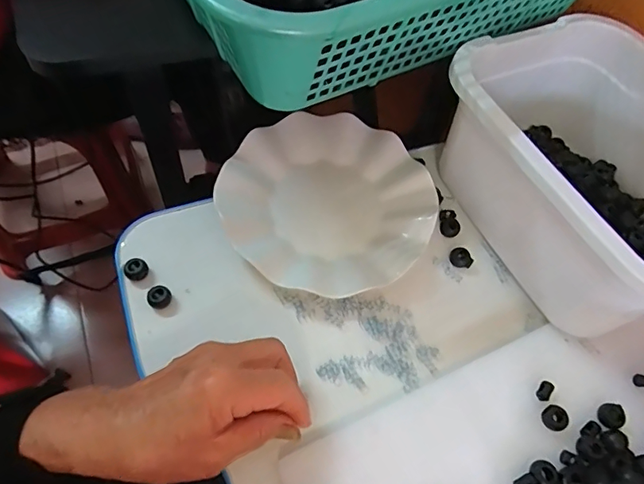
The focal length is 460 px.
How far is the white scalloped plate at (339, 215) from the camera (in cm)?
40.2
